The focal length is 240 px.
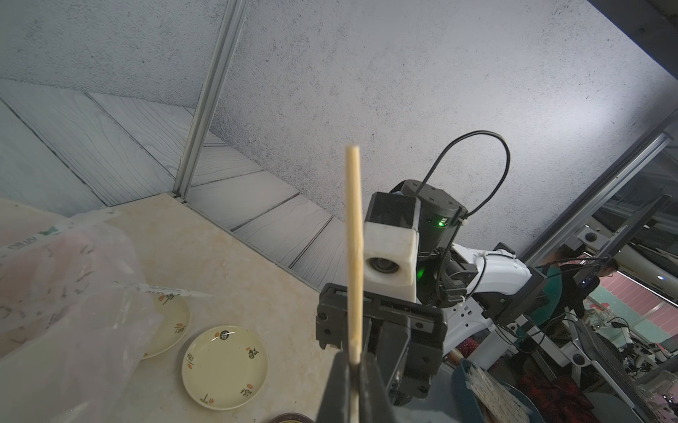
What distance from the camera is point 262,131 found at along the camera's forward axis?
0.687 meters

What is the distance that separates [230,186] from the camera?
0.757 m

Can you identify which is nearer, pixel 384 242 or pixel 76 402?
pixel 384 242

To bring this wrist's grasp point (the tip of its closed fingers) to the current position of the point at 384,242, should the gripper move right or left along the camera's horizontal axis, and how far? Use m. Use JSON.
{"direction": "right", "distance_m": 0.019}

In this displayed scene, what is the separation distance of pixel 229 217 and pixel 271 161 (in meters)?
0.241

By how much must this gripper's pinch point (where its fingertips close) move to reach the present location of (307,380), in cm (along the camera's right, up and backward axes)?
(-8.8, -26.8, -42.0)

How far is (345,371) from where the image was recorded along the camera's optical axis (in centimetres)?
7.9

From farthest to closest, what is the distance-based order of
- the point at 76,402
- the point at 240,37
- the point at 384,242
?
the point at 240,37 > the point at 76,402 > the point at 384,242

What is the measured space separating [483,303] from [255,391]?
1.463ft

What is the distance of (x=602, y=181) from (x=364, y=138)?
0.605 metres

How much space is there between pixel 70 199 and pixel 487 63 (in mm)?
956

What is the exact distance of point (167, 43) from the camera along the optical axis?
0.492 m

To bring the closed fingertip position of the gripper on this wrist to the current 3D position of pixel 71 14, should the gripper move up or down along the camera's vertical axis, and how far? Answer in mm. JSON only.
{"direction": "up", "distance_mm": 342}

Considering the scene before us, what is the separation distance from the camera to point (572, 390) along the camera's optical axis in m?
1.100

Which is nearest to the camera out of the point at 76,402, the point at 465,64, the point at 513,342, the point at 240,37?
the point at 76,402

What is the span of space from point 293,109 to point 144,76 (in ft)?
1.047

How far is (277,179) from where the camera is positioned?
0.729m

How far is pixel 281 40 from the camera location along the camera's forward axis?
1.971ft

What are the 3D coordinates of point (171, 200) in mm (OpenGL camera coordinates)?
(-516, 65, -694)

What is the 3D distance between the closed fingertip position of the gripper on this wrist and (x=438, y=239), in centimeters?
16.9

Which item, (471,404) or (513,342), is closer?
(471,404)

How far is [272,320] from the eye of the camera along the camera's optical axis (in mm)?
580

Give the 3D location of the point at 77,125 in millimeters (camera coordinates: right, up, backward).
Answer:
(-491, 169, -429)

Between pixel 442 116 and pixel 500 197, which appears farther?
pixel 500 197

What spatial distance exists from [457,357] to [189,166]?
1.054 meters

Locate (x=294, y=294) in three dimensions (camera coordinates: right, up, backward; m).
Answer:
(-0.154, -0.193, -0.693)

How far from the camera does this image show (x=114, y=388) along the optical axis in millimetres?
208
